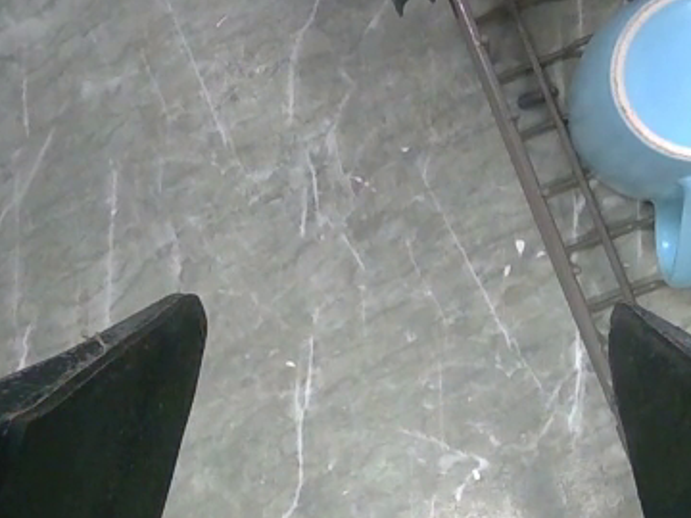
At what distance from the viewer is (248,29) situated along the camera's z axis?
37.1 cm

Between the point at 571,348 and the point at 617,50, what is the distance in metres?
0.161

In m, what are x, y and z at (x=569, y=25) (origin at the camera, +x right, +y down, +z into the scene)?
(0.105, -0.110, 0.341)

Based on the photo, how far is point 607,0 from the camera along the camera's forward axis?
1.105 feet

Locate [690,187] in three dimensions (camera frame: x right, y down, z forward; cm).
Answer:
(11.7, -2.4, 24.5)

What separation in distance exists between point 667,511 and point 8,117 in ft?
1.236

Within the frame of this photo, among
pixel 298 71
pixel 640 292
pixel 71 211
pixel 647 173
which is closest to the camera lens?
pixel 647 173

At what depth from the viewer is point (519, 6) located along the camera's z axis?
343 millimetres

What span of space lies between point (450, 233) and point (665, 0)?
0.512 ft

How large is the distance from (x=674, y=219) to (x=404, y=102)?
5.35 inches

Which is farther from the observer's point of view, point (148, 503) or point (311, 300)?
point (311, 300)

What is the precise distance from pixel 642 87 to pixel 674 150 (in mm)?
23

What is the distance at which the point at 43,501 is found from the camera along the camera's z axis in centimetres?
9.2

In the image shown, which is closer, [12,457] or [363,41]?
[12,457]

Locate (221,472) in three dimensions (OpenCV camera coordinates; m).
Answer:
(-0.061, 0.107, 0.389)

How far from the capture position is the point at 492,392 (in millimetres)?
360

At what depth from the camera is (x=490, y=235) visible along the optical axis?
355 millimetres

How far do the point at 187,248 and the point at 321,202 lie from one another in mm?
72

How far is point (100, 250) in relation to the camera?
1.291 feet

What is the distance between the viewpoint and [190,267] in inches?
15.14

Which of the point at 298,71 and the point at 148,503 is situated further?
the point at 298,71

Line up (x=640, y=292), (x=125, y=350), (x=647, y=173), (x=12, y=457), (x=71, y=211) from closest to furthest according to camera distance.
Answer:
1. (x=12, y=457)
2. (x=125, y=350)
3. (x=647, y=173)
4. (x=640, y=292)
5. (x=71, y=211)

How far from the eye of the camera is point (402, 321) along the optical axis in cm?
36.6
